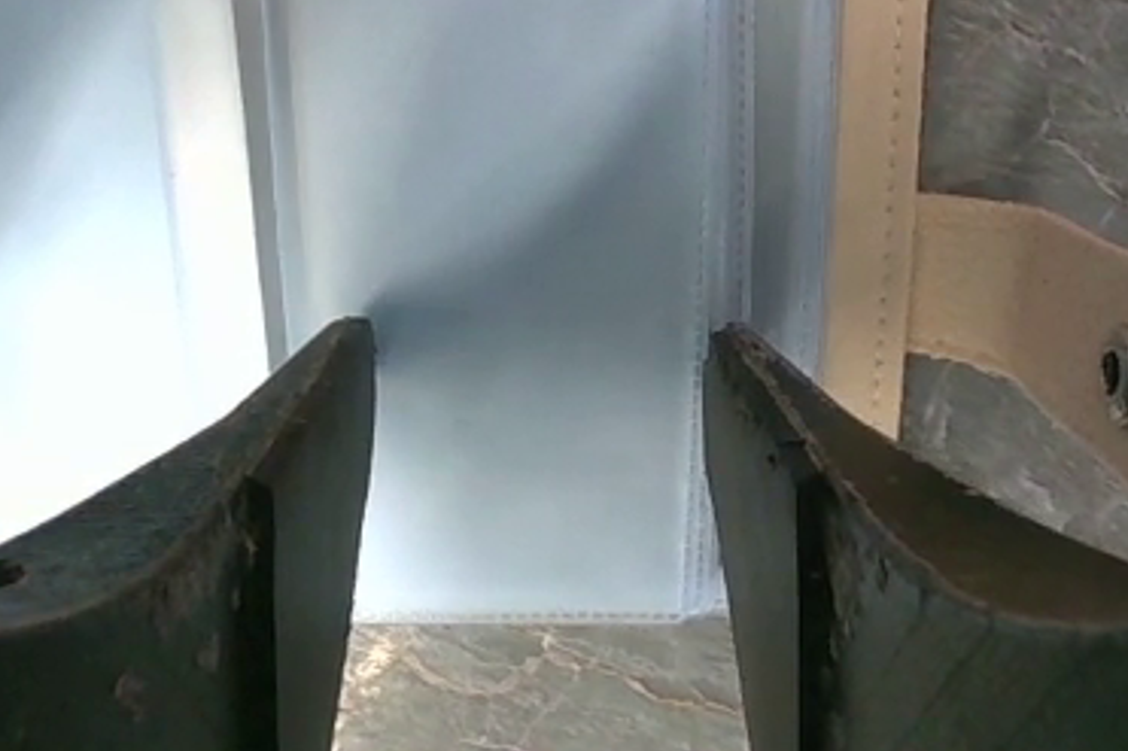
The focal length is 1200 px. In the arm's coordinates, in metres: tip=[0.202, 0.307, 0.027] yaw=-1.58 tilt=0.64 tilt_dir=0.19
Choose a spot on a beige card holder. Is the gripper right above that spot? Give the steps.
Beige card holder: at (1004, 290)
Going straight down, the gripper lands at: (548, 318)
Error right in the picture ≈ 0.058 m
Error up in the picture ≈ 0.009 m
Picture right, in the arm's axes = (cos(yaw), sin(yaw)) = (cos(-1.58), sin(-1.58)) = (-0.009, -1.000)
Picture up, in the arm's axes = (-sin(yaw), cos(yaw)) = (1.000, -0.009)
Move = error right × picture right + error up × picture up = 0.058 × (-0.009, -1.000) + 0.009 × (1.000, -0.009) = (0.008, -0.058) m
Goal = tip + move = (0.202, 0.307) + (0.008, -0.058) = (0.210, 0.249) m
Length of the move = √(0.008² + (-0.058)²) = 0.059 m
Lined up (within 0.02 m)? 0.059 ≥ 0.02, so no
